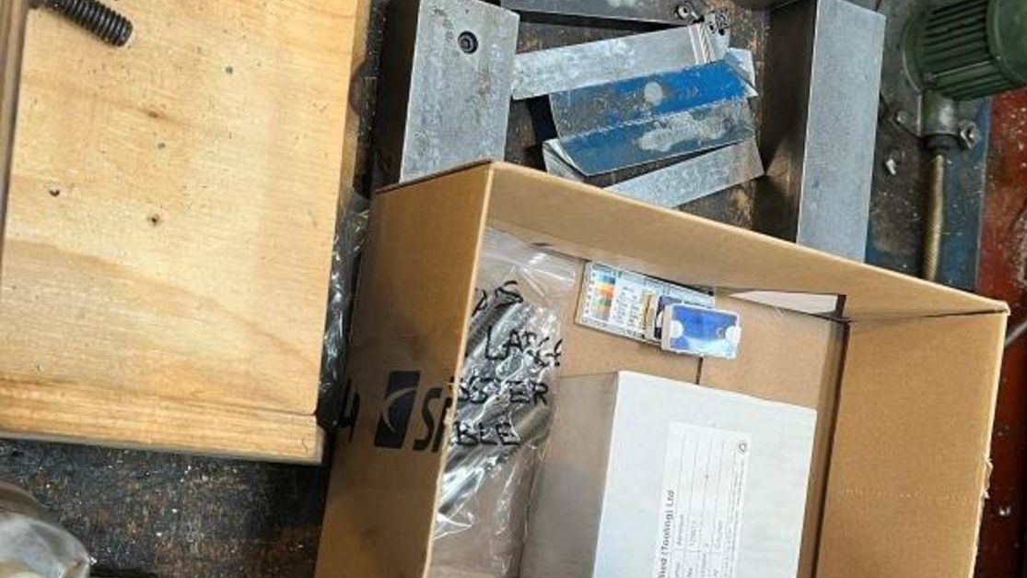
Judging from the image, the clear plastic bag at (505,405) is about 169 mm long.
Looking through the camera, the clear plastic bag at (505,405) is about 851 mm away.
The picture puts the white cardboard box at (667,521) at a depth of 806 mm.
